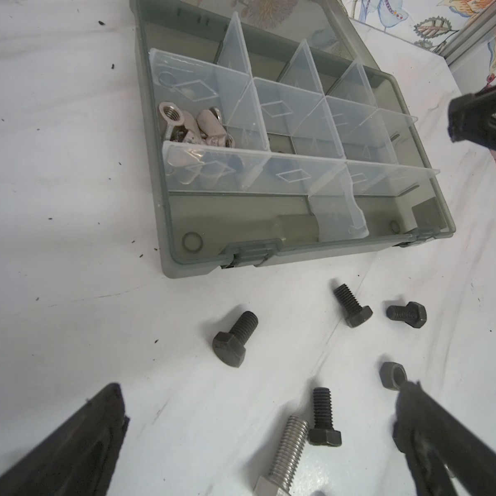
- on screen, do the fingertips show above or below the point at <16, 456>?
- above
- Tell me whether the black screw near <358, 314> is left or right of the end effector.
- right
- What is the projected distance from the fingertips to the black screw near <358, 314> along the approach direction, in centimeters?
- about 12.4 cm
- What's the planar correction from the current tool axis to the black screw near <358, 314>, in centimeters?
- right: 8.5 cm and down: 7.2 cm
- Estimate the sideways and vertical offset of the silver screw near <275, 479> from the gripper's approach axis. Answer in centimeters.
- right: 0.9 cm and down: 10.9 cm
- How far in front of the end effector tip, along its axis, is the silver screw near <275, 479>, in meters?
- about 0.028 m
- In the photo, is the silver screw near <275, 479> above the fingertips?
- no
